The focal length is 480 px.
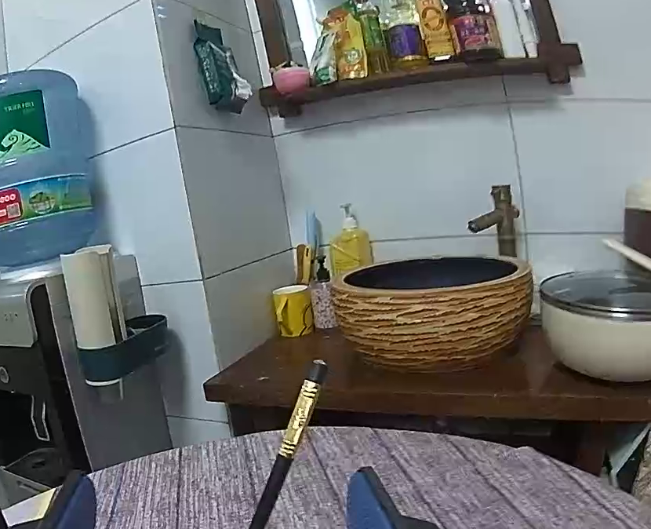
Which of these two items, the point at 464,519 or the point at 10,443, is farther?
the point at 10,443

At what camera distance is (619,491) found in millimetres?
390

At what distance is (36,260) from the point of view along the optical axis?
2.616 ft

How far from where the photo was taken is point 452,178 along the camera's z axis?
1087 mm

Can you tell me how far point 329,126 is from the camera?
117.0cm

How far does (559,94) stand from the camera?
96.5cm

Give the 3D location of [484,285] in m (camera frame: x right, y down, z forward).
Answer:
(0.246, 0.024, 0.718)

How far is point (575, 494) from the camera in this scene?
403 millimetres

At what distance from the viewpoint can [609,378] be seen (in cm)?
62.6

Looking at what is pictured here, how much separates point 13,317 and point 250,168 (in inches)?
24.31

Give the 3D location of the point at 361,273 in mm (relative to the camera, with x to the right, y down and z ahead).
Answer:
(75, 17, 993)

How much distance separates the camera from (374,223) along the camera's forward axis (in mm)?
1170

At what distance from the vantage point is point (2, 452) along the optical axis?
0.82 m

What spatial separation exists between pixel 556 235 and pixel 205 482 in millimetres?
909

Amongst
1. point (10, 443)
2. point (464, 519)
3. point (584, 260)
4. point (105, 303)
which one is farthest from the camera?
point (584, 260)

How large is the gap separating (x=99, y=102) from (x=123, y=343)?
52.1 centimetres

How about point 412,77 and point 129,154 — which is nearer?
point 129,154

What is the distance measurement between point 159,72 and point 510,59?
711 millimetres

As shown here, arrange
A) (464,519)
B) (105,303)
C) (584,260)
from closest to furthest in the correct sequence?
1. (464,519)
2. (105,303)
3. (584,260)

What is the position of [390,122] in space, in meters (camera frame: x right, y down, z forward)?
(0.165, -0.340, 1.114)

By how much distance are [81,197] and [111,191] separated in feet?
0.30

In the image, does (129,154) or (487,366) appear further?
(129,154)

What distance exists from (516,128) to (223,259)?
718 mm
